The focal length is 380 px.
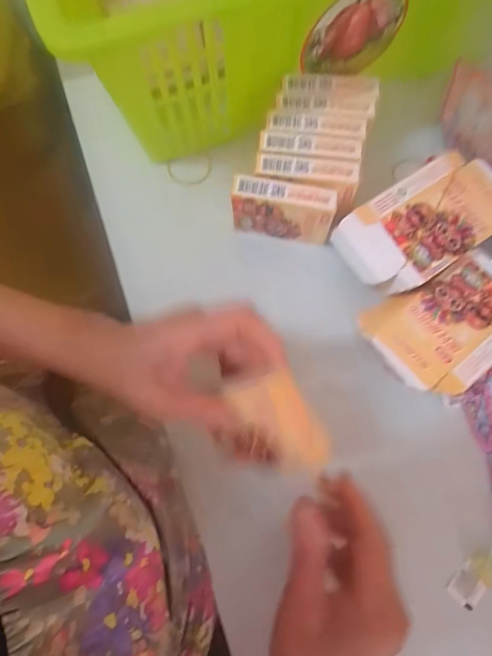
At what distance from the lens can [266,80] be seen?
1.116 feet

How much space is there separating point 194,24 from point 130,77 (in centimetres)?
5.8

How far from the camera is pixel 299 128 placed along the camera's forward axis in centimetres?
33.8

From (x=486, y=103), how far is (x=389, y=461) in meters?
0.331

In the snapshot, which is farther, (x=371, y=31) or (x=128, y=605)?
(x=371, y=31)

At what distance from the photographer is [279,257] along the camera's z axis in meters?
0.401

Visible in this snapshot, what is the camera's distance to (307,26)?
0.300m

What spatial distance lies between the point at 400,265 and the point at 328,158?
110 millimetres

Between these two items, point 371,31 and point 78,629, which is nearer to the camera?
point 78,629

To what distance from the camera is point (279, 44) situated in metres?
0.303

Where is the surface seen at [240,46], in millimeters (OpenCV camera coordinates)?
(-4, -209, 289)

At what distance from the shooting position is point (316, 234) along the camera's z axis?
35.7 centimetres

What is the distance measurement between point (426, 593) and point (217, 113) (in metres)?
0.453

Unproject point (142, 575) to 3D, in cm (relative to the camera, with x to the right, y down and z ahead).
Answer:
(-6.5, 15.7, 24.3)

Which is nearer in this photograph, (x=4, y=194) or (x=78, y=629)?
(x=78, y=629)

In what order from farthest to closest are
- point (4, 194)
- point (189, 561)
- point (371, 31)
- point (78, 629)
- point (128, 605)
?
point (4, 194)
point (371, 31)
point (189, 561)
point (128, 605)
point (78, 629)

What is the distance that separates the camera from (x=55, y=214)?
573 millimetres

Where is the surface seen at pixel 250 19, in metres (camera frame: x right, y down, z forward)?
(0.003, -0.211, 0.265)

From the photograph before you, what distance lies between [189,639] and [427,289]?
33.6 centimetres

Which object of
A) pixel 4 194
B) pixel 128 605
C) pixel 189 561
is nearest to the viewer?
pixel 128 605

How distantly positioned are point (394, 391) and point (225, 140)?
301 millimetres

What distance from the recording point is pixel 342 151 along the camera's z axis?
32.9 centimetres

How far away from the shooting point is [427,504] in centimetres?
31.9
